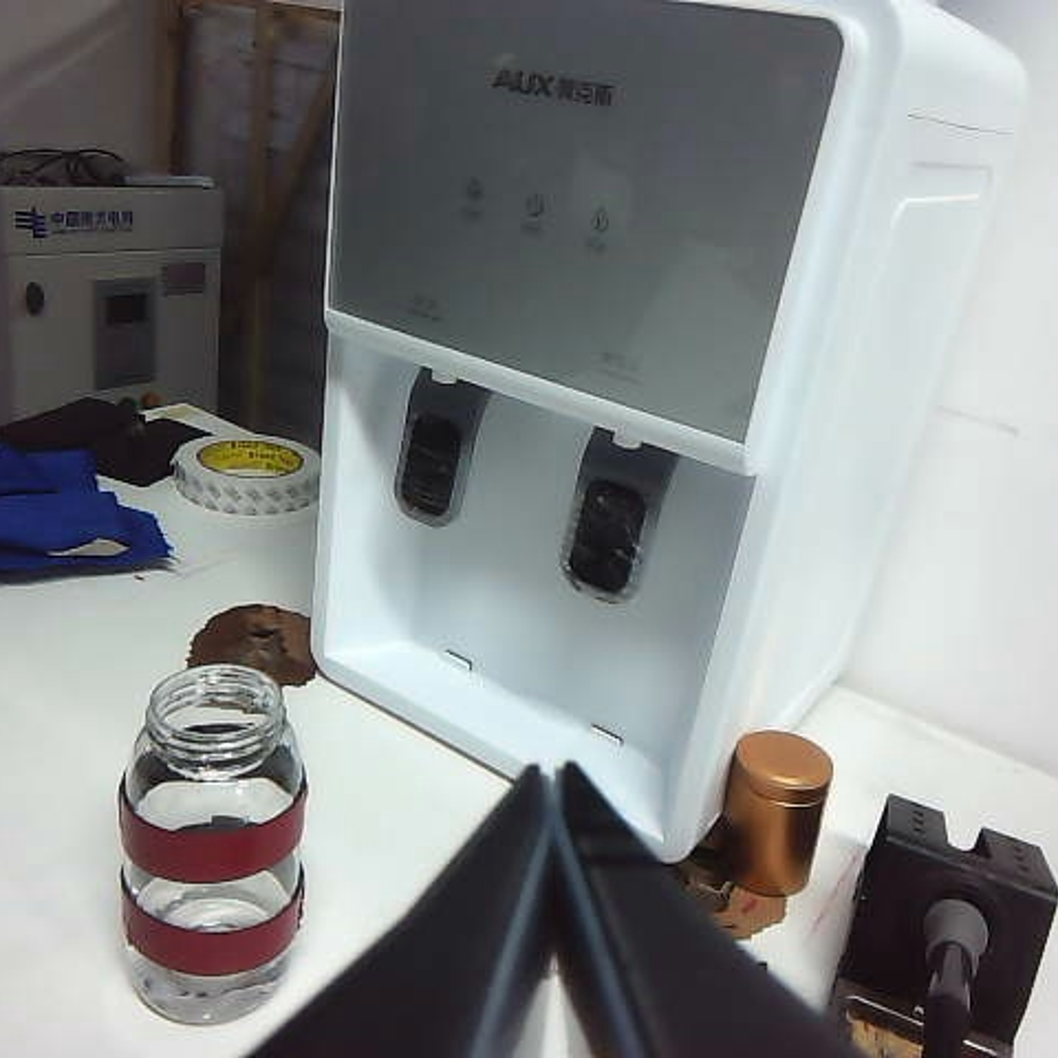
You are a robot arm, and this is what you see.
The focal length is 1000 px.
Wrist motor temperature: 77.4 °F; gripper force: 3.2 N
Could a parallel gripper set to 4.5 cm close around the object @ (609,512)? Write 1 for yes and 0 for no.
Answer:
1
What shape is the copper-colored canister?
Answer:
Cylindrical
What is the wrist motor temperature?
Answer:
77.4 °F
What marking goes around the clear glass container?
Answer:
Two dark red bands
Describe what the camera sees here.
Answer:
A white AUX water dispenser with a gray front panel stands on a white table, with an open glass jar in front of it and a copper-colored canister beside it. A roll of tape and some blue fabric lie to the left, and a black box with a cable plugged in sits at the lower right. Dark gripper fingers come up from the bottom edge, and a light-colored cabinet is in the background.
